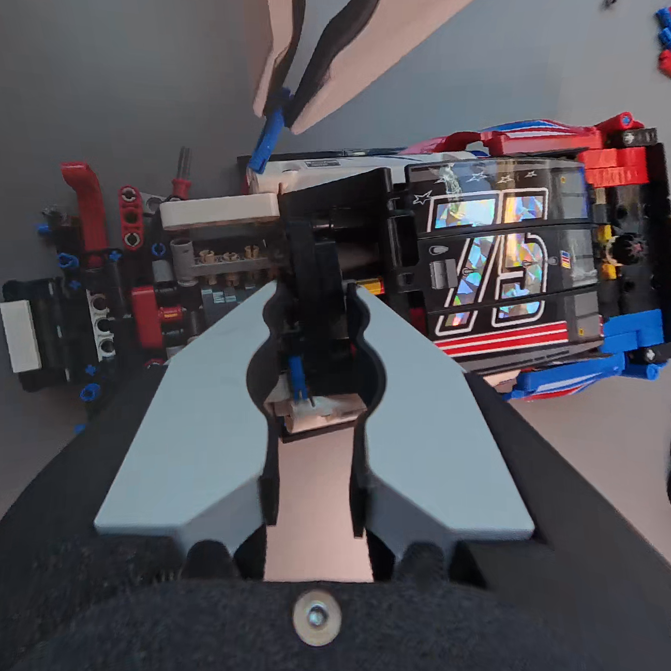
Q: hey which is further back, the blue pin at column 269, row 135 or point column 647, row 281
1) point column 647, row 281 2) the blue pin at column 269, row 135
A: 1
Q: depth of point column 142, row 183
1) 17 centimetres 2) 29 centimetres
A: 1
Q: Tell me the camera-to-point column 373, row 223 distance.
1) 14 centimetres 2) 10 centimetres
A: 1
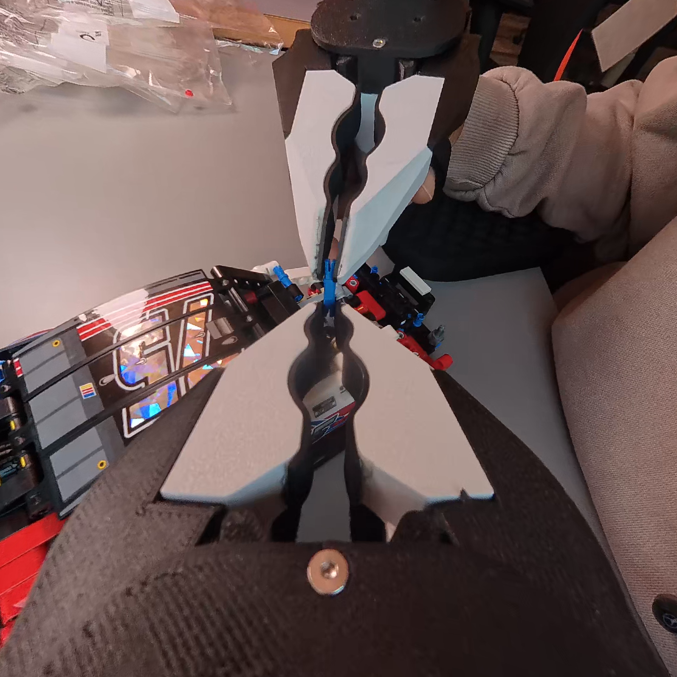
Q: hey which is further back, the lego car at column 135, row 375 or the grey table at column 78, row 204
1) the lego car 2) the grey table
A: 2
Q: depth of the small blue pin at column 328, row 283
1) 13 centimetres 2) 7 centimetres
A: 1
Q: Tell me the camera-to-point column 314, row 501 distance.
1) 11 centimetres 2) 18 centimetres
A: 2
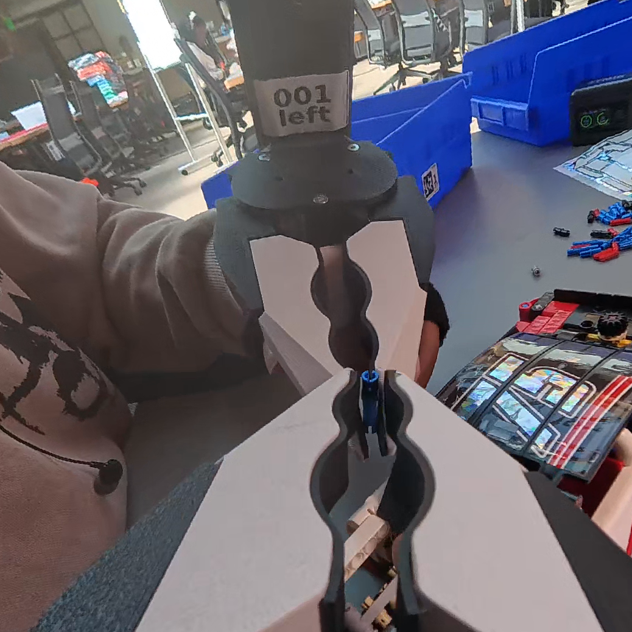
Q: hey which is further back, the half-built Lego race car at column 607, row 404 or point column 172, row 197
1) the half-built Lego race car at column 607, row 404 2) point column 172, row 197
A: 2
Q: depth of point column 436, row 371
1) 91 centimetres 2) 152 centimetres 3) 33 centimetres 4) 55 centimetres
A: 3
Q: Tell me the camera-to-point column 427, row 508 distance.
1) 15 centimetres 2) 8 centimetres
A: 2
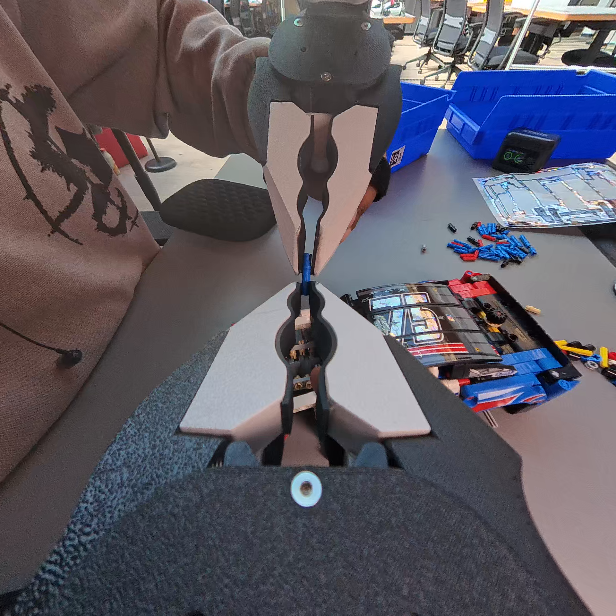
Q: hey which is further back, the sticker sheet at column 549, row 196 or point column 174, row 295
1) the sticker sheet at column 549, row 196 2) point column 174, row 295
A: 1
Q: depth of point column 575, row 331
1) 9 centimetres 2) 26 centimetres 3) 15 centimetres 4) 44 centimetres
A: 2
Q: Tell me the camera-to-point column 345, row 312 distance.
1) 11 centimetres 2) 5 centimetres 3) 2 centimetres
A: 1
